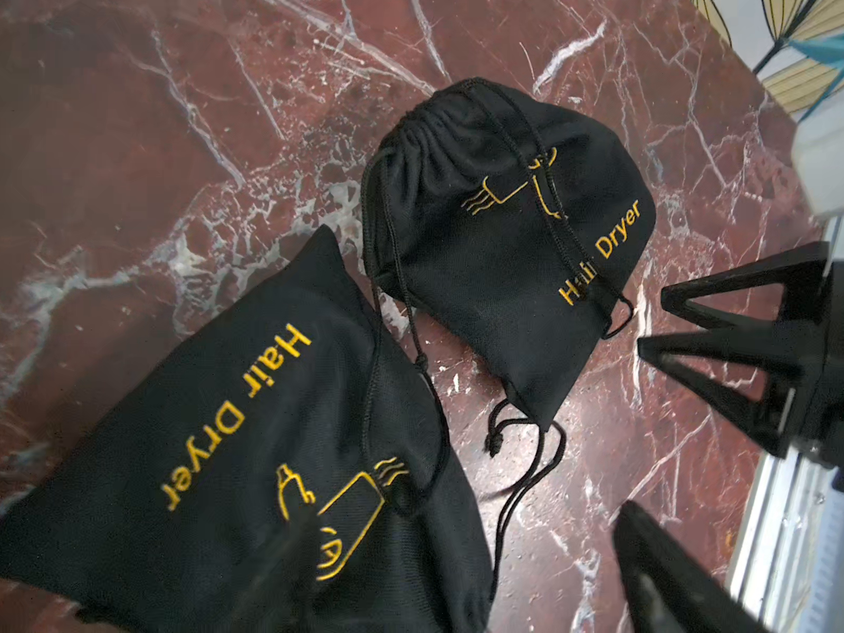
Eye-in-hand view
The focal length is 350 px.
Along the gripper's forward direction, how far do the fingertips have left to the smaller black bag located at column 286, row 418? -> Approx. 0.064 metres.
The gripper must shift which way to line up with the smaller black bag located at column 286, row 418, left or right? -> Left, judging by the image.
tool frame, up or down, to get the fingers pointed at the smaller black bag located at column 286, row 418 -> The gripper should go down.
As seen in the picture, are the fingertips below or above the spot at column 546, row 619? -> In the picture, the fingertips are above the spot at column 546, row 619.
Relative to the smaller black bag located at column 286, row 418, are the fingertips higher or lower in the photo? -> In the photo, the fingertips appear lower than the smaller black bag located at column 286, row 418.
